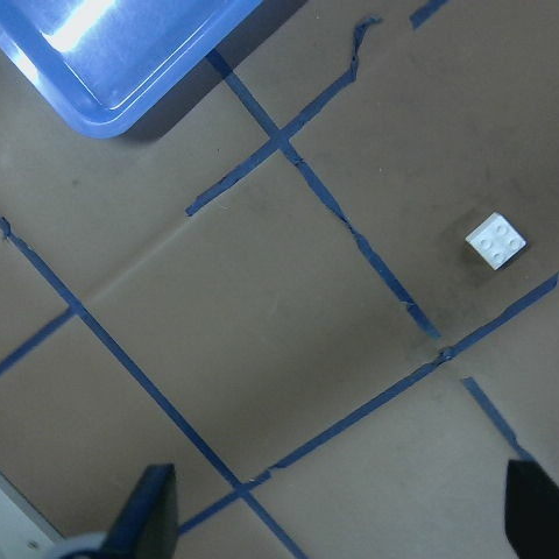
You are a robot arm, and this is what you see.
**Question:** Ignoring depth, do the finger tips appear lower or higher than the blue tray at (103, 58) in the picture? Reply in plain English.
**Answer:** In the picture, the finger tips appear lower than the blue tray at (103, 58).

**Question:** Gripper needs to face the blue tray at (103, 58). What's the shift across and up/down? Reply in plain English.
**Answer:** I'd say 172 millimeters left and 205 millimeters up.

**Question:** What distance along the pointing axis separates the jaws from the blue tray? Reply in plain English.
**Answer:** The blue tray: 305 millimeters.

